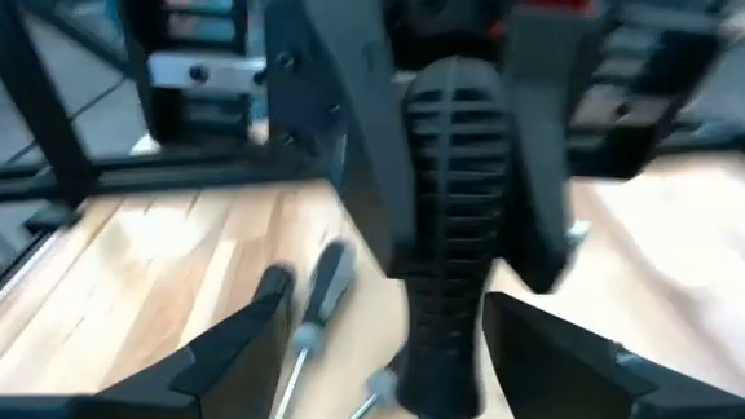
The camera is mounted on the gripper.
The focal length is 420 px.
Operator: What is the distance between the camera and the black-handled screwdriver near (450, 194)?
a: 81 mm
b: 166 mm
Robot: a
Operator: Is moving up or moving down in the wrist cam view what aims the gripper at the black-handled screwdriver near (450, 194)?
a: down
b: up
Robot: b
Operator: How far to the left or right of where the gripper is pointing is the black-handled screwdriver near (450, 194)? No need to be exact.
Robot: right by 10 mm
